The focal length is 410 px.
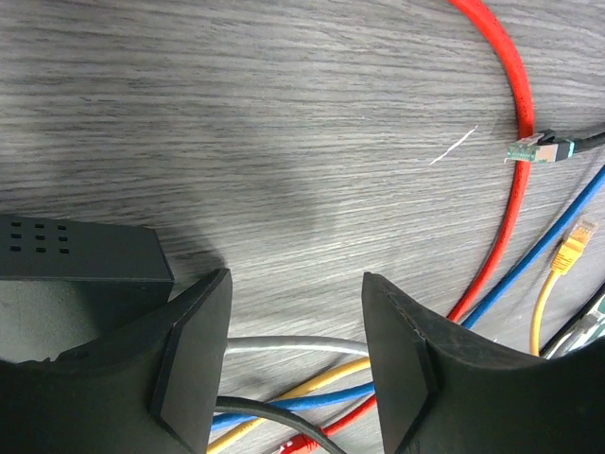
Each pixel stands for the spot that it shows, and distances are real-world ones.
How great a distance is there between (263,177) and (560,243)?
0.831ft

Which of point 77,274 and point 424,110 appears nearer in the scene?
point 77,274

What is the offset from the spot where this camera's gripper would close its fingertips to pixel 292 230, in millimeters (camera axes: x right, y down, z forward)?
(-1, -17, 5)

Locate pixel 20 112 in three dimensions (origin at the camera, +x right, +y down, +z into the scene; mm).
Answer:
(-64, -26, 91)

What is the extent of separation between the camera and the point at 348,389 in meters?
0.255

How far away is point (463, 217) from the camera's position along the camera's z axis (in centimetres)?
20.7

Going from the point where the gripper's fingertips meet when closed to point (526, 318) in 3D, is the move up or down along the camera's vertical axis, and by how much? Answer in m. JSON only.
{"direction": "down", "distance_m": 0.061}

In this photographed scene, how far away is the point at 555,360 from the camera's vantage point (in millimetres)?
41

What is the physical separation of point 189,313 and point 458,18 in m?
0.125

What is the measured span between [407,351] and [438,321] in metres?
0.016

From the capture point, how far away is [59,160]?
0.101 meters

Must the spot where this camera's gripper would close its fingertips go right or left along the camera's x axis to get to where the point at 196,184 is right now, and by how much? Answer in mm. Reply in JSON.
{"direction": "left", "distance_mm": 29}

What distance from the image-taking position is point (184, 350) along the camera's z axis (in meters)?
0.090

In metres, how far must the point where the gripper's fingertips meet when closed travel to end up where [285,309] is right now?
0.036

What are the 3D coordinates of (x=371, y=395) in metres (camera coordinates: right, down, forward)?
(0.047, 0.116, 0.279)

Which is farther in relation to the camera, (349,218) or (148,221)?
(349,218)

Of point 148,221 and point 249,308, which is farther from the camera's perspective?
point 249,308

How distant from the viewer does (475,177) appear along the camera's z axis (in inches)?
7.56

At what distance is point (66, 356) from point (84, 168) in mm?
53

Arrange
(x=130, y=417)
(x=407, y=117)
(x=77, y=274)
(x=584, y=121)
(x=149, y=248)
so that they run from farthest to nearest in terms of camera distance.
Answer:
(x=584, y=121) > (x=407, y=117) > (x=149, y=248) > (x=77, y=274) > (x=130, y=417)

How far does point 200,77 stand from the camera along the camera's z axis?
106mm

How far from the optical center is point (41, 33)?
8.5 centimetres

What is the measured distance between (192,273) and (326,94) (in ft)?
0.247

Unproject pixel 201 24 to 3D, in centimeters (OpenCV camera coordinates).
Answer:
(-2.4, -4.9, 9.9)

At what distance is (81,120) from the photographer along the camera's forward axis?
98mm

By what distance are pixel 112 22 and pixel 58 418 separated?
8.1 cm

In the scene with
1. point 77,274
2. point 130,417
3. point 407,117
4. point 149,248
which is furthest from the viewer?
point 407,117
